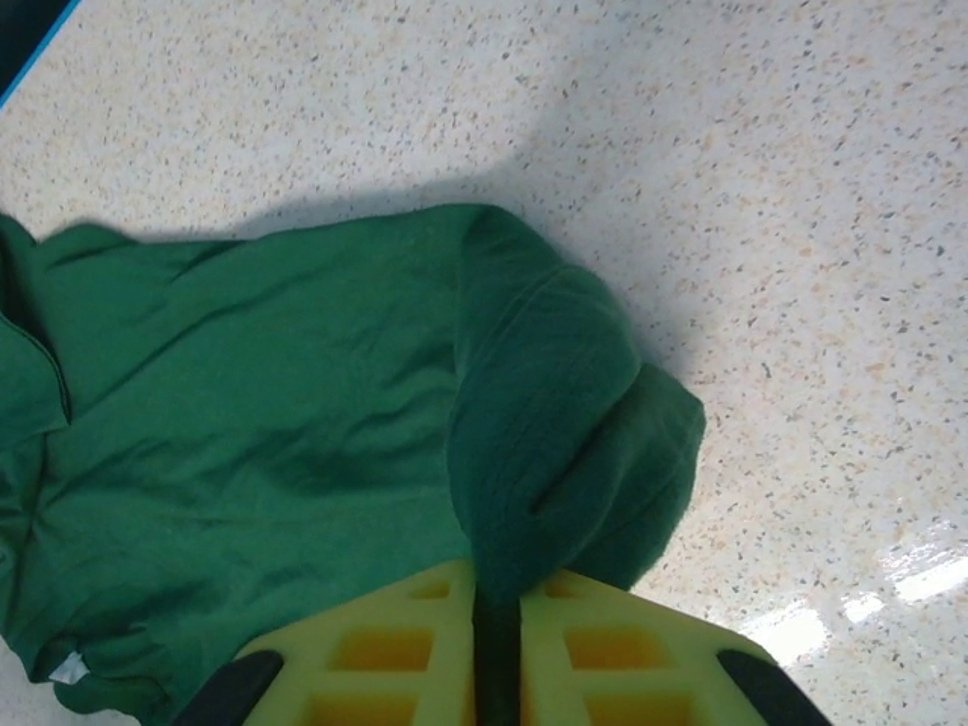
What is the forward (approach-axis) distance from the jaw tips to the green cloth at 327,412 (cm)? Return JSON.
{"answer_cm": 23.4}
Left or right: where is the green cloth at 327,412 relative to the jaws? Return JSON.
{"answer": "left"}
